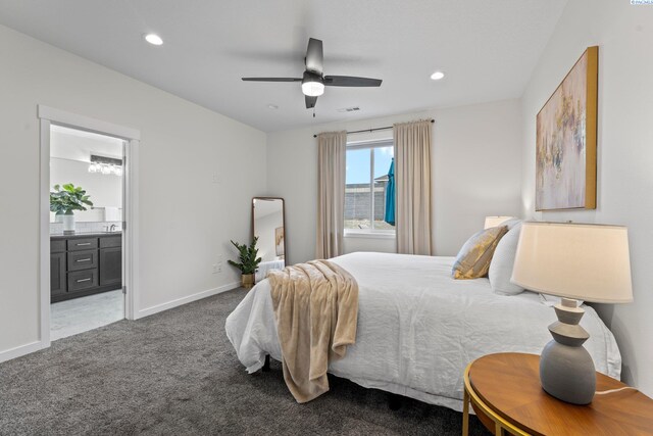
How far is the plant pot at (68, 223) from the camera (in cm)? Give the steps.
Edges: (67, 213), (69, 235)
Real size ≈ 32.5 cm
Apparent size = √((69 − 67)² + (235 − 213)²) = 22 px
Focal length ≈ 280 px
Distance = focal length × real size ÷ apparent size = 280 × 32.5 ÷ 22 = 413.6 cm
